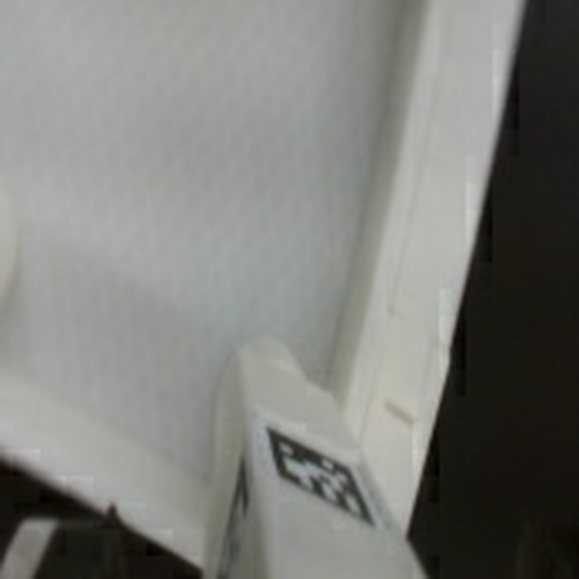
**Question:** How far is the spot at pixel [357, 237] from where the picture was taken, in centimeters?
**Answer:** 18

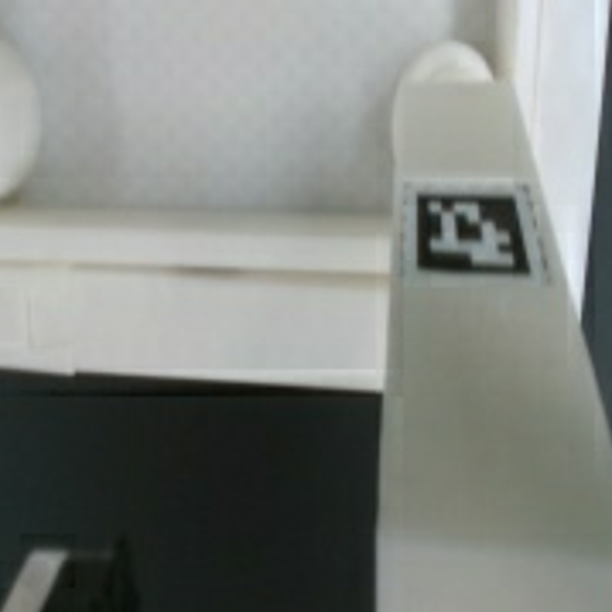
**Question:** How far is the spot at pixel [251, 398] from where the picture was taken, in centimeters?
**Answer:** 22

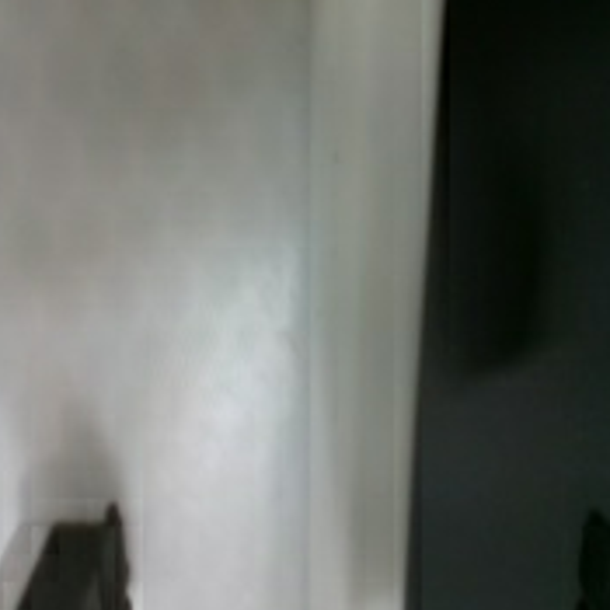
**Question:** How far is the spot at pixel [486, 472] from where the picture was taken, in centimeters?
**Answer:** 10

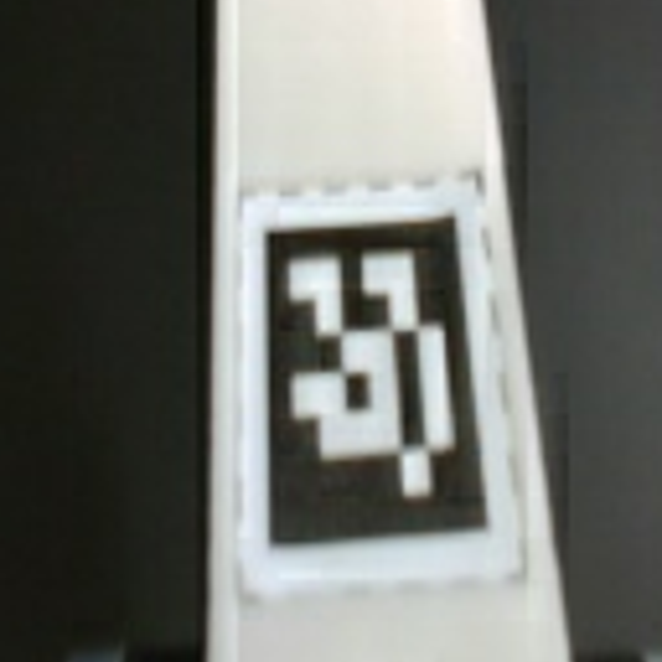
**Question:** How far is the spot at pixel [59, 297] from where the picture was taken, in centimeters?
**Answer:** 19

